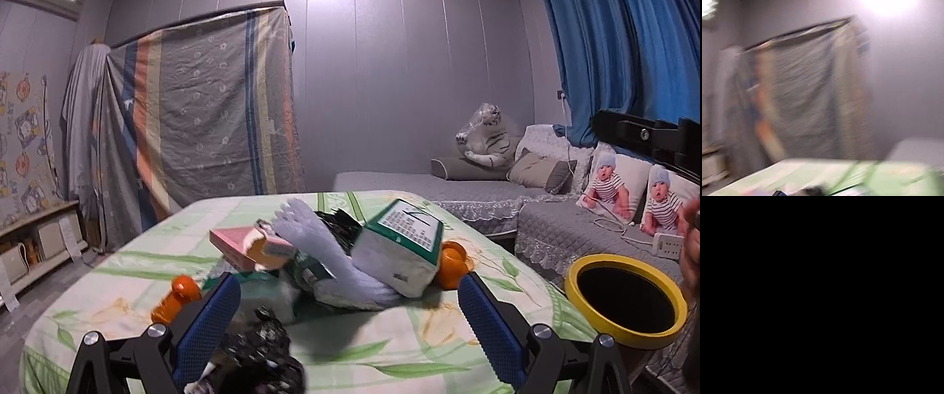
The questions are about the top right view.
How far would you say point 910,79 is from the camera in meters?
1.90

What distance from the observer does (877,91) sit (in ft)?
6.74

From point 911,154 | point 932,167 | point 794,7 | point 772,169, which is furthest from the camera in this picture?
point 794,7

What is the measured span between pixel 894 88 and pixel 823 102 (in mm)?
788

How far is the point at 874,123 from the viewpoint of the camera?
205.0 centimetres

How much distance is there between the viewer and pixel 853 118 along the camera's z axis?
161.4cm

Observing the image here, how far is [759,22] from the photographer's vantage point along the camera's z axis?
116.43 inches

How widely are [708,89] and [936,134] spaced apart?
3.01 meters

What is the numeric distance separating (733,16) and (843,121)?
2.84m

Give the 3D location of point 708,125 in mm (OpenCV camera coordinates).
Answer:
(-1653, 292, 2432)

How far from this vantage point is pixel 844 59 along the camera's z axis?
1673 mm

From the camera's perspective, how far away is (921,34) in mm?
1867

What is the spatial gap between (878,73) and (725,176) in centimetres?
238.6

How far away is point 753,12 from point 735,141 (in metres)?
2.18

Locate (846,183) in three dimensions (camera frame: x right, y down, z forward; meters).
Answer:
(0.070, 0.276, 0.587)

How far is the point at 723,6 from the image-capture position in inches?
110.30

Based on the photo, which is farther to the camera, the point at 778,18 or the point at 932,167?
the point at 778,18

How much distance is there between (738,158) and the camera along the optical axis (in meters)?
2.21

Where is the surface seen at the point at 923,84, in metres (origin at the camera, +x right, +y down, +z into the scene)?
(1.022, -0.174, 1.833)

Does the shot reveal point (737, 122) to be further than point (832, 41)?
Yes

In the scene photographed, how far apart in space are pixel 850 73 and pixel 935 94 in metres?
0.92

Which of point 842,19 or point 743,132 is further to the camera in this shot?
point 743,132

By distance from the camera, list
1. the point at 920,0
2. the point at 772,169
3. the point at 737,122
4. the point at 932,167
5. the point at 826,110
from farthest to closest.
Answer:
the point at 737,122 → the point at 920,0 → the point at 826,110 → the point at 932,167 → the point at 772,169
